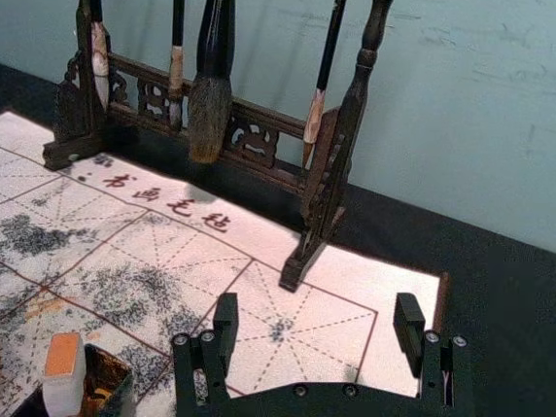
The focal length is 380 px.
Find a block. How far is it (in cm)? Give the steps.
Position in the image: (63, 378)
Edges: (44, 372), (83, 377)
Span in pixels = √((83 − 44)² + (377 − 372)²) = 39 px
Actual span ≈ 1.4 cm
Depth = focal length × actual span / span in pixels = 380 × 1.4 / 39 = 13.6 cm
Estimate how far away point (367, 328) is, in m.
0.260
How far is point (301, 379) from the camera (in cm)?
22.1
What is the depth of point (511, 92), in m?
0.334
